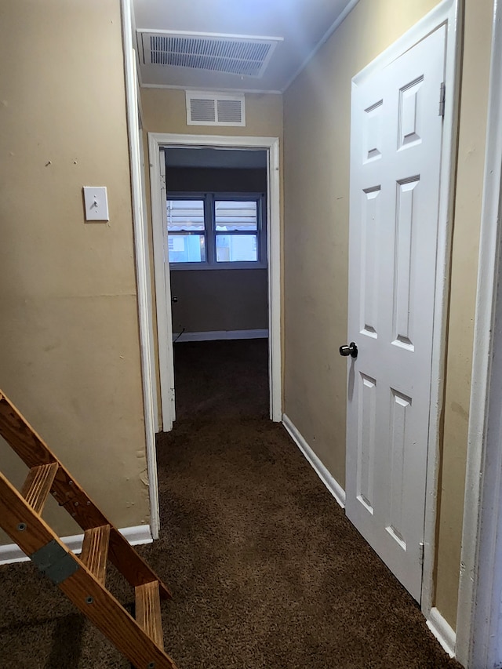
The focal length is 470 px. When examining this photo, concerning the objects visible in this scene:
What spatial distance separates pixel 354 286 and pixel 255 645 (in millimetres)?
1408

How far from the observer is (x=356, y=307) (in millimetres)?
2035

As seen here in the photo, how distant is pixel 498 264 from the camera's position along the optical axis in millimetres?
1204

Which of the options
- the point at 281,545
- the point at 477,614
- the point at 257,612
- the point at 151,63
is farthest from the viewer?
the point at 151,63

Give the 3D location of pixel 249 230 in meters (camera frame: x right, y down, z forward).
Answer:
(-0.02, -1.52, 6.81)

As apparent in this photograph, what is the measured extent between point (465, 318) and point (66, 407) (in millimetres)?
1557

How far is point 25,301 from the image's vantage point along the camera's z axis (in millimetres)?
1853

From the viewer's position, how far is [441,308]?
4.72 ft

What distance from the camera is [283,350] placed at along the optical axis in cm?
342

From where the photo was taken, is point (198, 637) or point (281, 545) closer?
point (198, 637)

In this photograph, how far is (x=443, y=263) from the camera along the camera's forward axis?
142 centimetres

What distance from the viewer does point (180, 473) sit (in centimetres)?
275

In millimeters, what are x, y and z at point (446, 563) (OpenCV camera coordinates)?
(628, 735, 1496)

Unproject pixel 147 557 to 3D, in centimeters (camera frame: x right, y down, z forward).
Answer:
(-44, 95, 199)

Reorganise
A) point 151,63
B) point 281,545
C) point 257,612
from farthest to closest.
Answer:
point 151,63 > point 281,545 > point 257,612

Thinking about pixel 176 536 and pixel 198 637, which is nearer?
pixel 198 637

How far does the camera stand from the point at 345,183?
2.15m

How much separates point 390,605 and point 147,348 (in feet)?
4.47

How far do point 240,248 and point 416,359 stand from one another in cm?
543

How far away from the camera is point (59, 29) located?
1.72m

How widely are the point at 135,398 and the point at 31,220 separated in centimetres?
82

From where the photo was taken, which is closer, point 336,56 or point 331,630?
point 331,630

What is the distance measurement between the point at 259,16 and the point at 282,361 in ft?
6.94
